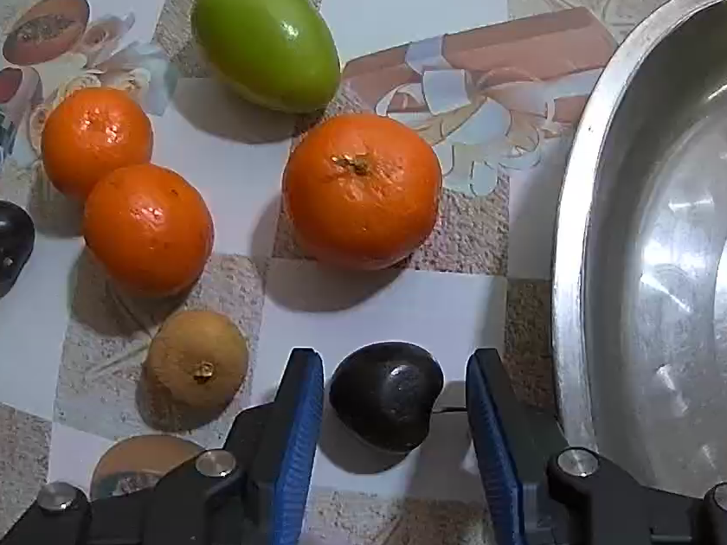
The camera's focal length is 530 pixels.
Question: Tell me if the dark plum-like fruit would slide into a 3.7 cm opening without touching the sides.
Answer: Yes

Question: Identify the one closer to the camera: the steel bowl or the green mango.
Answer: The steel bowl

